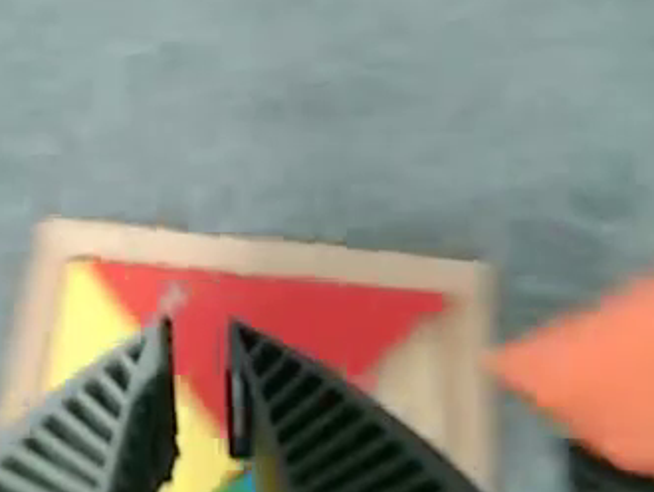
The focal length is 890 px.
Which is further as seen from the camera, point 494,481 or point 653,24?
point 653,24

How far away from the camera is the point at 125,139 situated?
25.6cm

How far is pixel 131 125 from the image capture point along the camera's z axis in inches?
10.15

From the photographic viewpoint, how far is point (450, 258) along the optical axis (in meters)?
0.248

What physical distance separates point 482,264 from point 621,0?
0.322 feet

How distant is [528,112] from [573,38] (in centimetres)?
2.9

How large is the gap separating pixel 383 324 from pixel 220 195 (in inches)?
2.31

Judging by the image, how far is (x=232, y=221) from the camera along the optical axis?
249 millimetres

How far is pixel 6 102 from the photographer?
0.259 metres

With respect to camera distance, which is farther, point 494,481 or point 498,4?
point 498,4

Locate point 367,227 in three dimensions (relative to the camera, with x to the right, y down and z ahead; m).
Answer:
(0.011, -0.005, 0.252)

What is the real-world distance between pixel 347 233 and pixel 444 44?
0.223 feet

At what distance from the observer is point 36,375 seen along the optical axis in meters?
0.231

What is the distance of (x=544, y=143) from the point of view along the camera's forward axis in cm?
26.4

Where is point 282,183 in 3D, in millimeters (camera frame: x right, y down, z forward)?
(-13, -18, 255)

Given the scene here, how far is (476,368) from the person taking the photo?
0.240 m

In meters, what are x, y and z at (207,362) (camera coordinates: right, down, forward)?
(-0.031, 0.030, 0.229)

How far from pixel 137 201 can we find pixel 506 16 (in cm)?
12.5

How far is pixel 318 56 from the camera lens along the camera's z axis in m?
0.268
